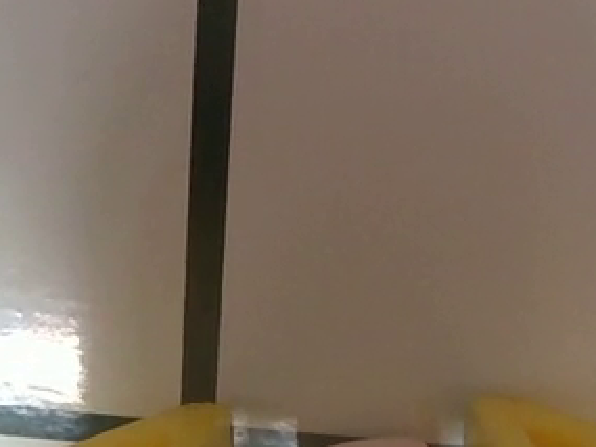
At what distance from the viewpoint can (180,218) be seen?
0.289ft

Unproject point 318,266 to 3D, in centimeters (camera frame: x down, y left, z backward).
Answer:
(0.4, -0.2, -8.9)

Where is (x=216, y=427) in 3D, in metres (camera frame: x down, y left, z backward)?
(0.020, 0.008, -0.086)

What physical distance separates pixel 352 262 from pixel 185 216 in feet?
0.060

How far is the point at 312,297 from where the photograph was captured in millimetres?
91

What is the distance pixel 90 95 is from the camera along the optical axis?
0.083m

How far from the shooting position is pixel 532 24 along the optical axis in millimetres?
78

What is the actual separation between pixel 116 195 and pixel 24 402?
0.028 metres

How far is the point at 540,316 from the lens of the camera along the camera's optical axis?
90 mm

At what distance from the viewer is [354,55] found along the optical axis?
80 millimetres

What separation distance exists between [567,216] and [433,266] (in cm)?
1.5

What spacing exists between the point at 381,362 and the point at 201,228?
25 mm

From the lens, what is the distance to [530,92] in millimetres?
81

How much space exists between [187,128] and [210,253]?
0.55 inches

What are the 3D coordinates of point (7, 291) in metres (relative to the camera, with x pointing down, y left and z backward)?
(0.007, 0.032, -0.092)

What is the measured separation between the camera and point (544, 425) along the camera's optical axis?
3.27 inches

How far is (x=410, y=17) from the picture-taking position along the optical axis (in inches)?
3.10

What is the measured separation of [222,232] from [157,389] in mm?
21
